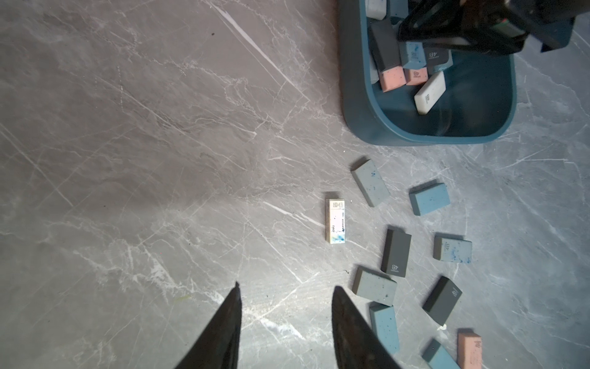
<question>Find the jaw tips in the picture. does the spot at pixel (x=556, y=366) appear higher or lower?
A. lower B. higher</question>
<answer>A.</answer>
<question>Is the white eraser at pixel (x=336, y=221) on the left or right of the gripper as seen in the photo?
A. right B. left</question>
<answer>A.</answer>
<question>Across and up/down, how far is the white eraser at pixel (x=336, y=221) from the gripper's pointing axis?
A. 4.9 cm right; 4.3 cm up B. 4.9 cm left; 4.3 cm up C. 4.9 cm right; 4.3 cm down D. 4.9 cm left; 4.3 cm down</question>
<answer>C.</answer>
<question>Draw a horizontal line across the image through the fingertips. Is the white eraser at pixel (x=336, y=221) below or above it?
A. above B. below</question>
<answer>A.</answer>
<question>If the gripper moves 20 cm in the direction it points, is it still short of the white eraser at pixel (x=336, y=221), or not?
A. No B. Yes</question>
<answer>A.</answer>
